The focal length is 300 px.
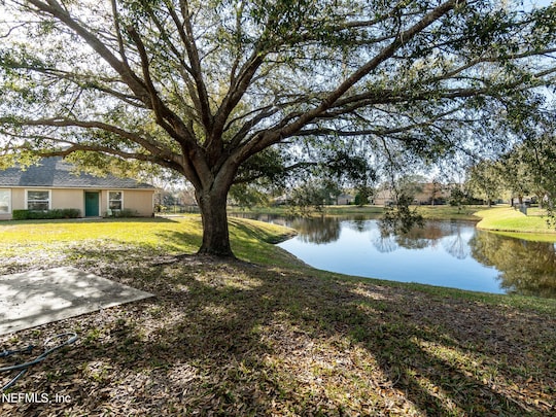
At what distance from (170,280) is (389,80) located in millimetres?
4854

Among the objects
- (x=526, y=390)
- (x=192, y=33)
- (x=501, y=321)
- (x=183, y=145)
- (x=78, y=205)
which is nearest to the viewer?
(x=526, y=390)

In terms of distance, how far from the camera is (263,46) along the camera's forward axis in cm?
414

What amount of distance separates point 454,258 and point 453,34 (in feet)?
39.1

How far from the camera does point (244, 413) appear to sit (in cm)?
211

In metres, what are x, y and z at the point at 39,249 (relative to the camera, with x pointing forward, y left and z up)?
(7.75, 5.90, -1.02)

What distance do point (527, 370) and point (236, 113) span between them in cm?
1042

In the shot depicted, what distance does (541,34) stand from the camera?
3522 mm

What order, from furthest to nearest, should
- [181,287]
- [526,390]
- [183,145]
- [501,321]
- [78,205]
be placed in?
[78,205] → [183,145] → [181,287] → [501,321] → [526,390]

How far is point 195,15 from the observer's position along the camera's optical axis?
19.9 feet

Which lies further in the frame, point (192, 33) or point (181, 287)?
point (192, 33)

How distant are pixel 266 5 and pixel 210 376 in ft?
12.6

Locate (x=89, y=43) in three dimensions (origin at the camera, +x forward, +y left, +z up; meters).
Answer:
(5.12, 3.11, 2.72)

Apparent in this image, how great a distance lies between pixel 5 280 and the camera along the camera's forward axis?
5027 millimetres

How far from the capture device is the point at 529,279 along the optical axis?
9.80 metres

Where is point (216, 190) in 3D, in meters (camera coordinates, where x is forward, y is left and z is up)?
(7.07, 1.41, 0.41)

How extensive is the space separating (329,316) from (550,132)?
472cm

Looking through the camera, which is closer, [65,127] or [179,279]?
[179,279]

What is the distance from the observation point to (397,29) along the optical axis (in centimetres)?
393

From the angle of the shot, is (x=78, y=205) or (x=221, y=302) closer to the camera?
(x=221, y=302)

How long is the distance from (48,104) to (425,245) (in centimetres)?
1705

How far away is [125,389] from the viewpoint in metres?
2.33

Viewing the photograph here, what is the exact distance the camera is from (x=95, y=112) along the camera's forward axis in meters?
8.11
